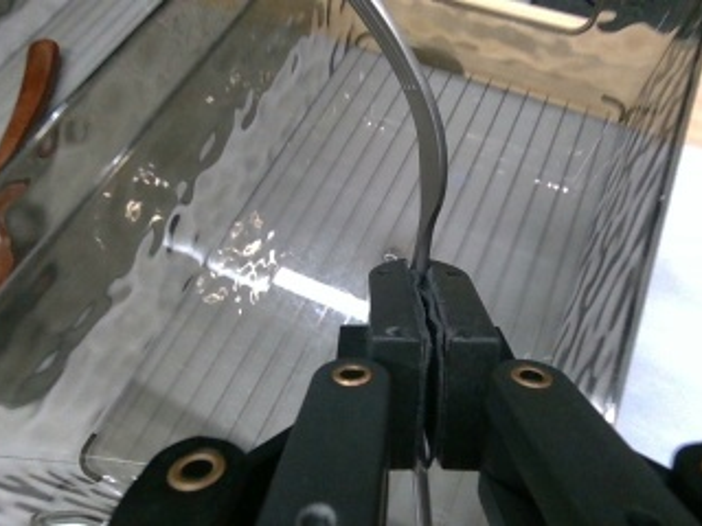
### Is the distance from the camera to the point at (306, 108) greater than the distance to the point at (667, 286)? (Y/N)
Y

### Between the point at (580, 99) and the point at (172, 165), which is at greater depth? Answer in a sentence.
The point at (580, 99) is deeper.

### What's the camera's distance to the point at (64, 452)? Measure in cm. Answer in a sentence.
The depth is 17 centimetres.

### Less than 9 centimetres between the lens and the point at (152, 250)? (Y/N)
N

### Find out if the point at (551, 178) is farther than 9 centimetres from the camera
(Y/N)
Y

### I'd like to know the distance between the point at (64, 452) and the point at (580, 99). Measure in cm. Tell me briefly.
Around 27 centimetres, point to point.

